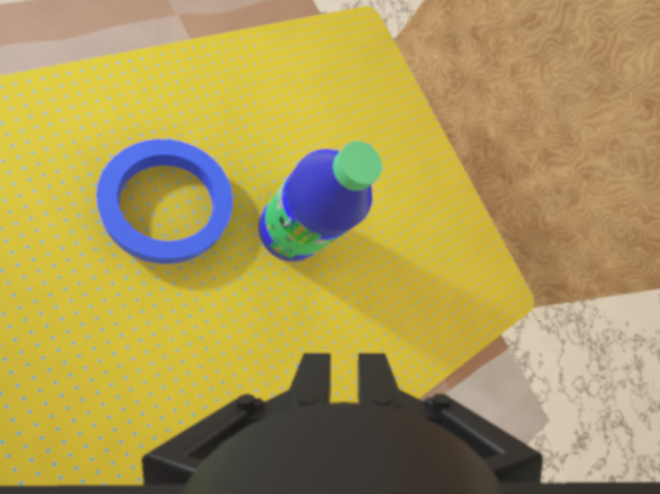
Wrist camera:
Could you estimate how far the bottle at pixel (320, 201) is from the camera?
12.3 inches

So how far away from us is the spot at (543, 287) in this picture?
34.4 inches

Could you check if the spot at (259, 74) is closer to the camera than 10 inches? Yes or no?
no

depth of the spot at (292, 287)
16.8 inches

Give the 3D distance separating the spot at (380, 270) and the bottle at pixel (320, 201).
6.7 inches

Please tell me the depth of the spot at (372, 32) as seen from the camera.
21.1 inches

Distance of the spot at (625, 321) from the lens?
56.3 inches

